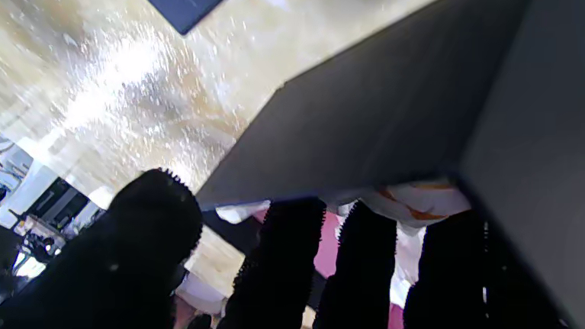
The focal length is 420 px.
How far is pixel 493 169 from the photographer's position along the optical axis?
0.074m

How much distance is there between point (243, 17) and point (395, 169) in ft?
0.415

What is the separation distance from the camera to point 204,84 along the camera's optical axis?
0.243m

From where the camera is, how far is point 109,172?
1.692 ft

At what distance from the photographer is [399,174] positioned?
0.080 metres

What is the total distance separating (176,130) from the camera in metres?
0.312

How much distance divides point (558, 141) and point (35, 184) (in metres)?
2.995

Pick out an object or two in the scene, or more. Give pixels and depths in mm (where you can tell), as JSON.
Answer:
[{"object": "bag", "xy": [415, 196]}, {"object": "box wall", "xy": [435, 114], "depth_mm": 86}]

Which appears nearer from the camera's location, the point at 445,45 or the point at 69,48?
the point at 445,45

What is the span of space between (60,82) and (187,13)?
0.260 metres

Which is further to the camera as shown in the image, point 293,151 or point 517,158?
point 293,151

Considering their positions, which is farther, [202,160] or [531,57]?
[202,160]

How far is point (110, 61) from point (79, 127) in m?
0.181

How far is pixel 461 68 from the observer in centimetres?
9.2

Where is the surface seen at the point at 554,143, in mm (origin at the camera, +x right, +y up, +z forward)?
(57, 5, 89)

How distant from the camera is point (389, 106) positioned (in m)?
0.104

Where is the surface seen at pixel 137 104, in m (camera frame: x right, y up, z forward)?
(-0.113, 0.043, 0.314)

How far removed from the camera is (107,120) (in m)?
0.376
